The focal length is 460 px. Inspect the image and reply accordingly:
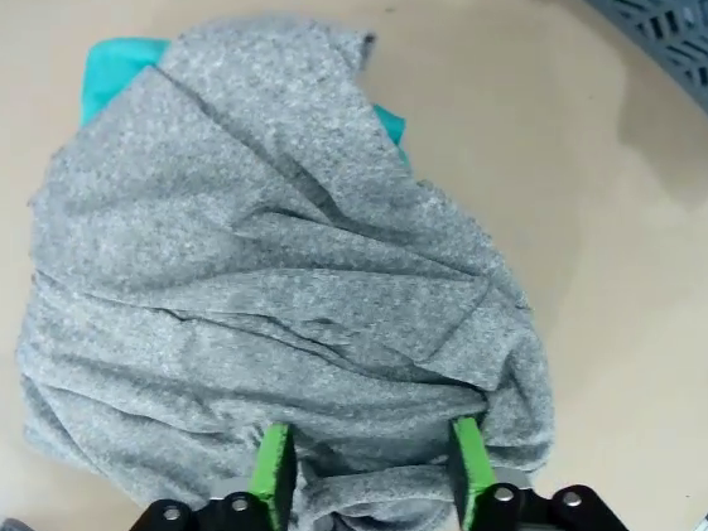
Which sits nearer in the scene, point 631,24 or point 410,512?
point 410,512

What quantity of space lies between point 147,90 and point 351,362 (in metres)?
0.095

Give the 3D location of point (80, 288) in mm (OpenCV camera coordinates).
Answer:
(-79, 6, 117)

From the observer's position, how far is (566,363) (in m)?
0.206

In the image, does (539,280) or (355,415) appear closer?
(355,415)

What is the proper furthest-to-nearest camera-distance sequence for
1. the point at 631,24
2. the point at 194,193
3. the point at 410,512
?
the point at 631,24 → the point at 410,512 → the point at 194,193

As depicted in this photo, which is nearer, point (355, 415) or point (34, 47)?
point (355, 415)

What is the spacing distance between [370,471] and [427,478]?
1.8cm

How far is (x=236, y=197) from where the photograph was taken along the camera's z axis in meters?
0.112

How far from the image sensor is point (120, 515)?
218 millimetres

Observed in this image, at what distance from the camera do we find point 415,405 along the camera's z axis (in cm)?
12.8

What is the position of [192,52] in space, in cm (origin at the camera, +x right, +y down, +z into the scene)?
(-4.5, -6.0, 11.4)

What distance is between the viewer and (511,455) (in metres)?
0.130

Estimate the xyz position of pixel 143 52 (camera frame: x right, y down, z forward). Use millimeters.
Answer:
(-69, -70, 128)

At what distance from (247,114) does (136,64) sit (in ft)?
0.175

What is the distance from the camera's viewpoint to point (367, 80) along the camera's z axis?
0.578 feet

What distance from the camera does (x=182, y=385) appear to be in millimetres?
128

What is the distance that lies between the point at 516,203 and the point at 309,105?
4.42 inches

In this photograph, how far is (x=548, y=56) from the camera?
0.176m

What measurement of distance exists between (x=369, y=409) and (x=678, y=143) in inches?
7.82

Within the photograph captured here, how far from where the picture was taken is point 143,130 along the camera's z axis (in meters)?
0.110

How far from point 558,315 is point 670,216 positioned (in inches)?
3.19

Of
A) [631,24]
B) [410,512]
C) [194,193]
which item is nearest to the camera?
[194,193]
